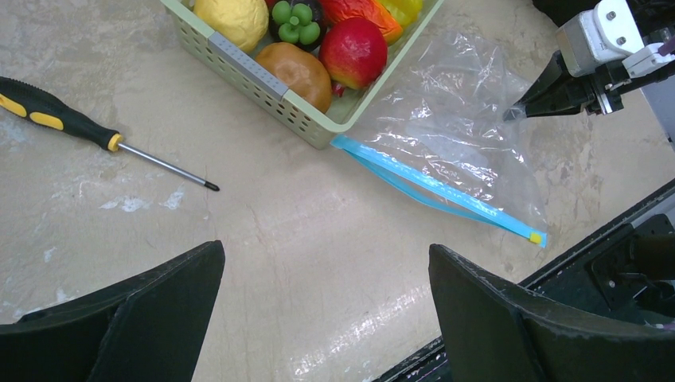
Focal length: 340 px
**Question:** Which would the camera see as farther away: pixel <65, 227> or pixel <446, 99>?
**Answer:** Seen from the camera, of pixel <65, 227> and pixel <446, 99> the further one is pixel <446, 99>.

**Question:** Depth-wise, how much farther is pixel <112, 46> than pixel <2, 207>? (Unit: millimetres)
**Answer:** Relative to the camera, pixel <112, 46> is deeper than pixel <2, 207> by 57 mm.

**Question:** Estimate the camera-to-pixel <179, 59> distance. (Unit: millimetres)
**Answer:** The estimated depth of pixel <179, 59> from the camera is 365 mm.

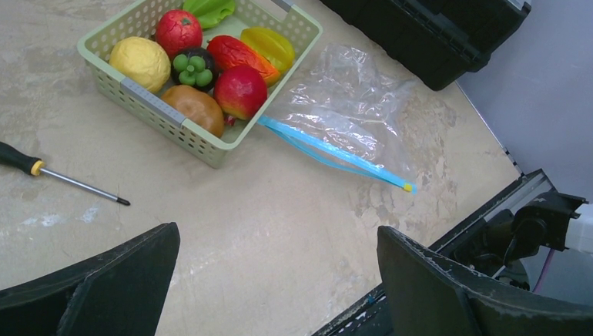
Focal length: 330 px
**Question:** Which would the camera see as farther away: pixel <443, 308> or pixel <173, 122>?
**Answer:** Seen from the camera, of pixel <443, 308> and pixel <173, 122> the further one is pixel <173, 122>.

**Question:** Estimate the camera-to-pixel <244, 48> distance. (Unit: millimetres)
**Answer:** The estimated depth of pixel <244, 48> from the camera is 491 mm.

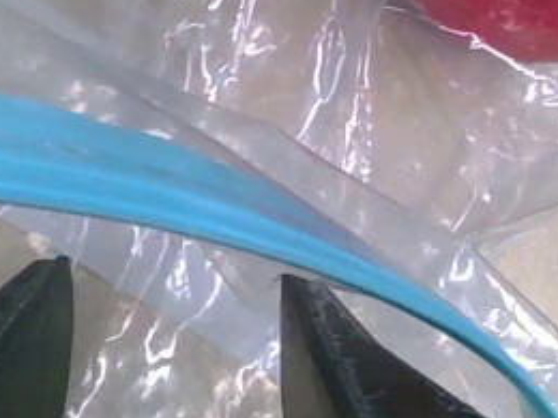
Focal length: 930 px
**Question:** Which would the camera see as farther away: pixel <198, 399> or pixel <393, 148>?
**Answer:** Seen from the camera, of pixel <198, 399> and pixel <393, 148> the further one is pixel <393, 148>.

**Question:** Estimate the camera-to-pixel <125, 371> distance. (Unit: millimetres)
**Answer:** The estimated depth of pixel <125, 371> from the camera is 177 mm.

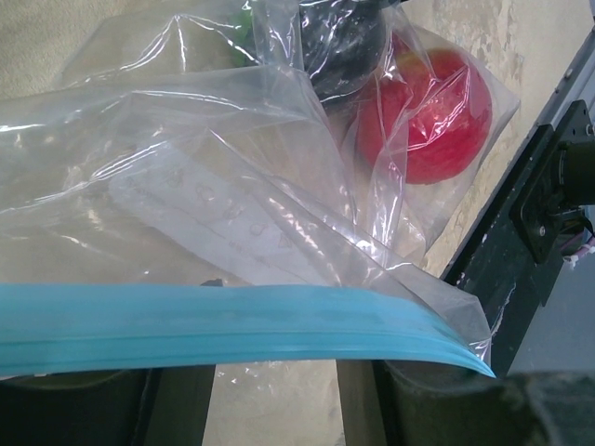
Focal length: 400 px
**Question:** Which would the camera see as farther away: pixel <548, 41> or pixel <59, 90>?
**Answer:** Seen from the camera, of pixel <548, 41> and pixel <59, 90> the further one is pixel <548, 41>.

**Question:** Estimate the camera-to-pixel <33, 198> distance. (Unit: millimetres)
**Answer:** The estimated depth of pixel <33, 198> from the camera is 143 mm.

